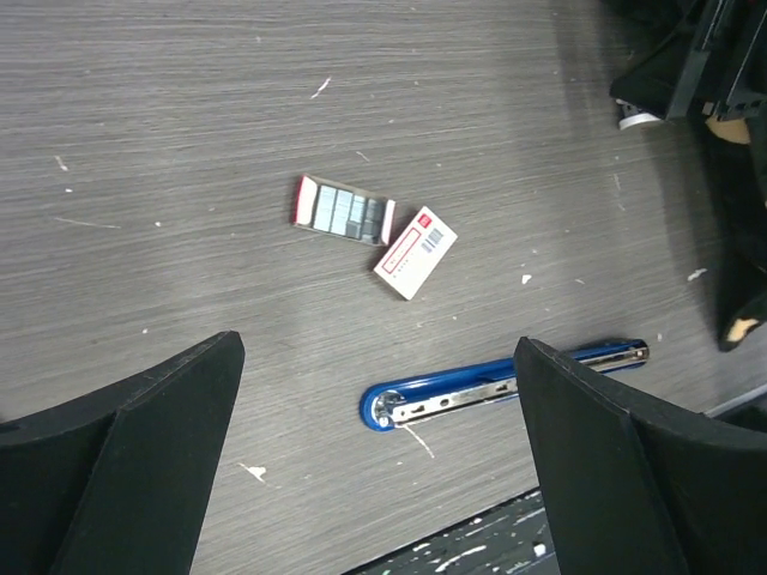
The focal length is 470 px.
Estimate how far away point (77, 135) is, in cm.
30.1
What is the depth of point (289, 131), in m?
0.353
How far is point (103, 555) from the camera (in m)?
0.079
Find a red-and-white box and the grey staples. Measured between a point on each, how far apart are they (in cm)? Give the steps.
Red-and-white box: pixel (416, 250), depth ≈ 37.2 cm
Grey staples: pixel (346, 213), depth ≈ 36.1 cm
Gap in the image plane ≈ 6.1 cm
Depth gap = 37.2 − 36.1 = 1.1 cm
Total distance = √(gap in the image plane² + depth gap²) = √(6.1² + 1.1²) = 6.2 cm
